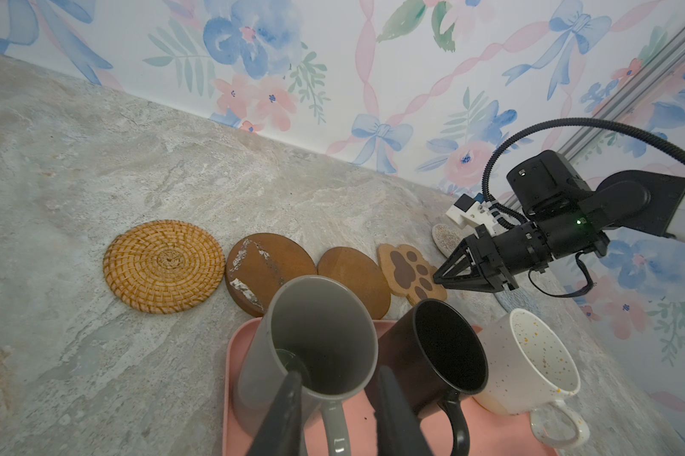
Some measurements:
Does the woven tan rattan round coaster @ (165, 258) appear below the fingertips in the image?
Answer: No.
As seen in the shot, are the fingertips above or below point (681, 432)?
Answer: The fingertips appear above point (681, 432) in the shot.
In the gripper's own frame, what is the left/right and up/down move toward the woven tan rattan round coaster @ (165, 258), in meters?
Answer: You'd move 0.170 meters to the left and 0.076 meters down.
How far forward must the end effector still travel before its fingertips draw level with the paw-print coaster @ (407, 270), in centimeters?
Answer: 30.8 centimeters more.
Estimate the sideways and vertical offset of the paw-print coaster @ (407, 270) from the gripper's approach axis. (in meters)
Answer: The sideways and vertical offset from the gripper's axis to the paw-print coaster @ (407, 270) is 0.119 meters to the right and 0.179 meters down.
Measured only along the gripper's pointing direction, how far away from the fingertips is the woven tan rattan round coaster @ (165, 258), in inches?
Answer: 7.4 inches.
